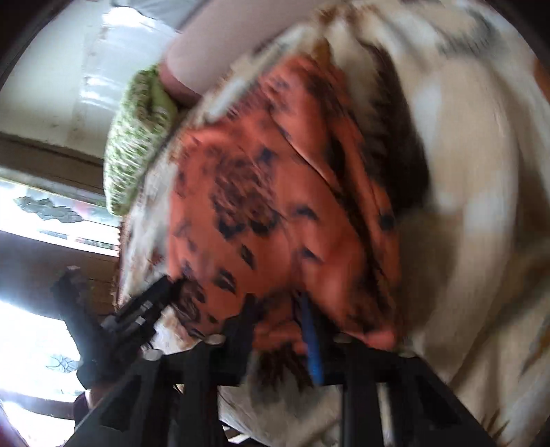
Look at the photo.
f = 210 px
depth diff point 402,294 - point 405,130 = -2.4 centimeters
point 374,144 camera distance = 15.1 centimeters
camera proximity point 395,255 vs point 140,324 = Point 395,255
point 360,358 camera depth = 5.9 centimeters
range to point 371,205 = 11.0 centimeters
